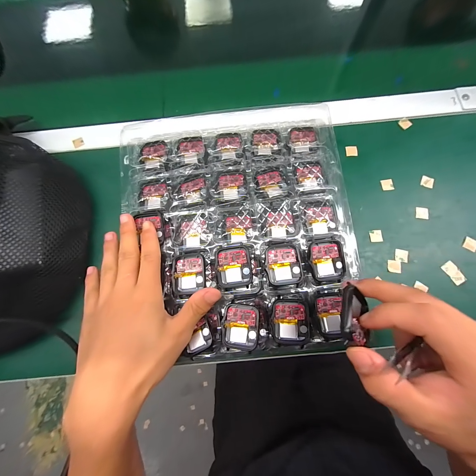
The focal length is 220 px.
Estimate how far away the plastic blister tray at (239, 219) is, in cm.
25.6
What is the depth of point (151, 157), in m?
0.28
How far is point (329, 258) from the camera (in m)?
0.23
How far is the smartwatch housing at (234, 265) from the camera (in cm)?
23.3
